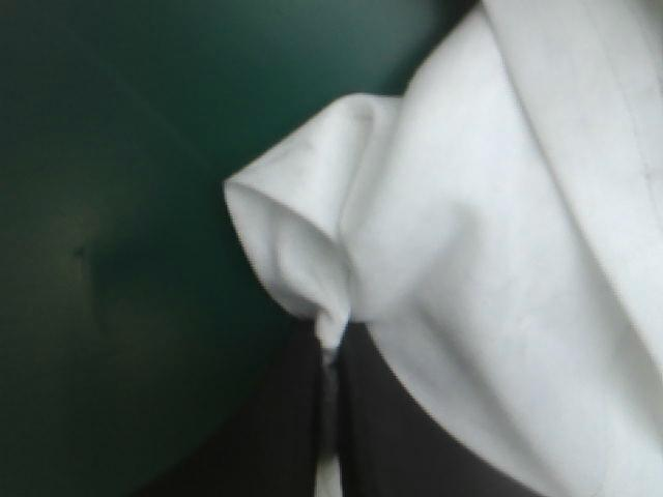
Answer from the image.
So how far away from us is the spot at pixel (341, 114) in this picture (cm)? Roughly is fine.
10 centimetres
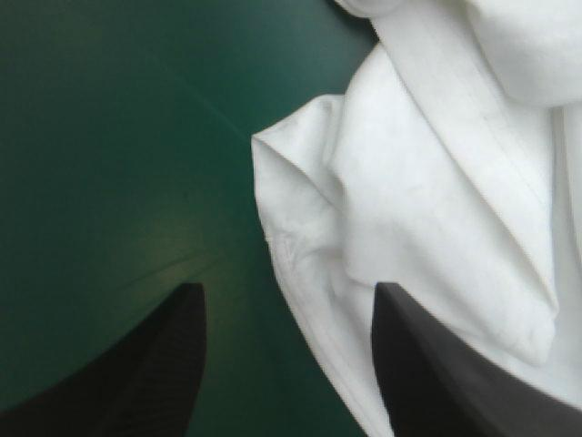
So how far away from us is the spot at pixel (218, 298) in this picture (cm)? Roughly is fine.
20 centimetres
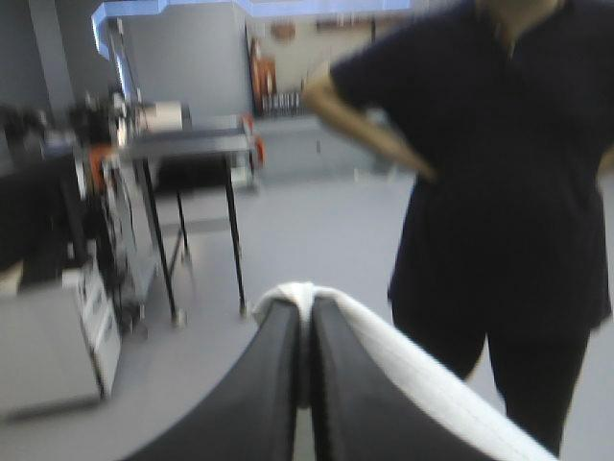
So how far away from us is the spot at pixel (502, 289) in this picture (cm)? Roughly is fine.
99 centimetres
